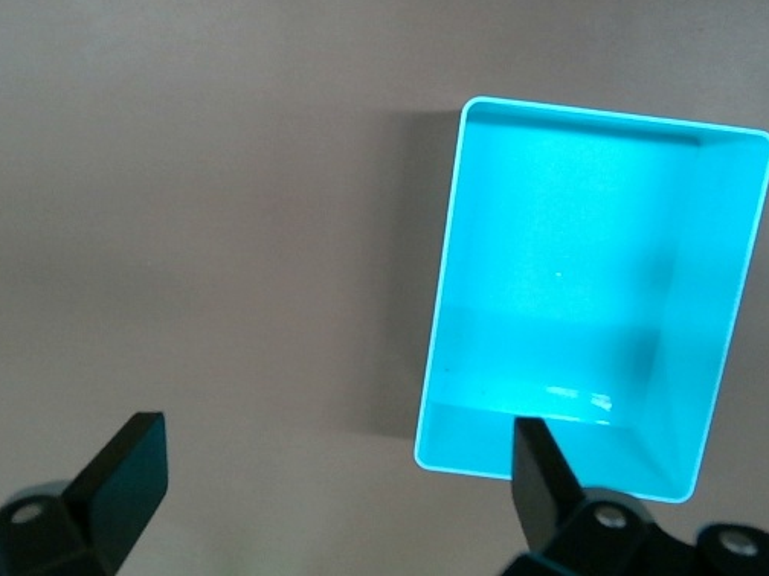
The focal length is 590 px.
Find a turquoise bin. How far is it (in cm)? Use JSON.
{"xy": [601, 229], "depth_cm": 53.7}
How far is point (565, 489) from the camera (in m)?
0.115
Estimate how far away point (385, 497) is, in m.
0.597
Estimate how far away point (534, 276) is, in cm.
54.8
